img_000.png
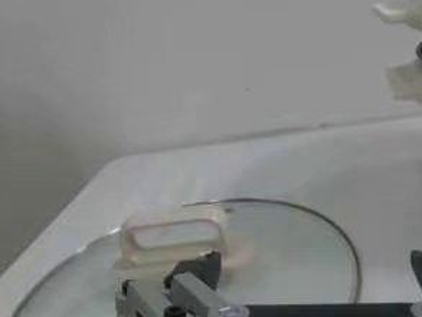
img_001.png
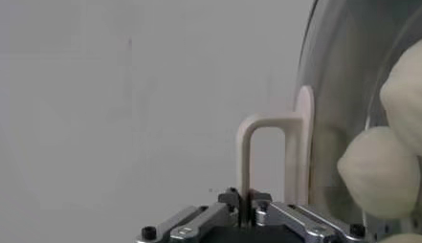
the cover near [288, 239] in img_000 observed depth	43cm
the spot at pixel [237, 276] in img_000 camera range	40cm
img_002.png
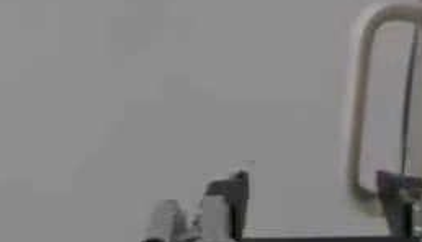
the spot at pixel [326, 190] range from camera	52cm
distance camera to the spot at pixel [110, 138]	53cm
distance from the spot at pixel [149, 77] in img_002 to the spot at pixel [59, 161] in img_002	12cm
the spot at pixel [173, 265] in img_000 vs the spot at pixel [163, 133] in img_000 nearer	the spot at pixel [173, 265] in img_000
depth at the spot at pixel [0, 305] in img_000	45cm
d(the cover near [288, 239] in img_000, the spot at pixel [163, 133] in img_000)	36cm
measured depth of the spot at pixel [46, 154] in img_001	51cm
